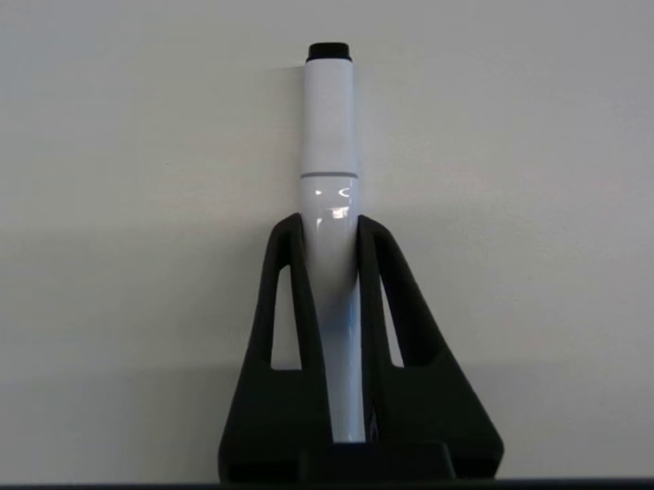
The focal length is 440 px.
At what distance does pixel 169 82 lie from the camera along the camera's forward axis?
136 millimetres

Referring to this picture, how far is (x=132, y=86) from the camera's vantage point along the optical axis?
135mm

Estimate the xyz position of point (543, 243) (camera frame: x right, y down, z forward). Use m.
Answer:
(0.066, 0.000, 0.138)

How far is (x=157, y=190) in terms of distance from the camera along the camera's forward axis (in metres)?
0.134

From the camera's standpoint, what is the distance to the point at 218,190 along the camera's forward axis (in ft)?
0.442

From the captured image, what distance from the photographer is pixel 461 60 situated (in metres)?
0.140

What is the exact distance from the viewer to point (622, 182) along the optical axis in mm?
140

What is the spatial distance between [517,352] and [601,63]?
94 mm

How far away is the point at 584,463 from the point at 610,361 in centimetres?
3.2

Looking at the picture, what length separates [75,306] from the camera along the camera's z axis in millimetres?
131

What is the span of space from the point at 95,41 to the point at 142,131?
33 mm

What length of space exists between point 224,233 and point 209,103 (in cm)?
4.1

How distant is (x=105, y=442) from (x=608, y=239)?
0.545 feet

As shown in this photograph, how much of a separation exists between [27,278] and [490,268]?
0.143 m

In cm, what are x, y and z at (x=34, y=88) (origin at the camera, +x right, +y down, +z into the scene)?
(-9.3, -5.0, 13.3)

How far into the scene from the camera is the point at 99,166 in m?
0.133

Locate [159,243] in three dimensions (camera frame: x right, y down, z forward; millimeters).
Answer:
(-52, -1, 133)

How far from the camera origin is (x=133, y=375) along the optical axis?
13.0 cm
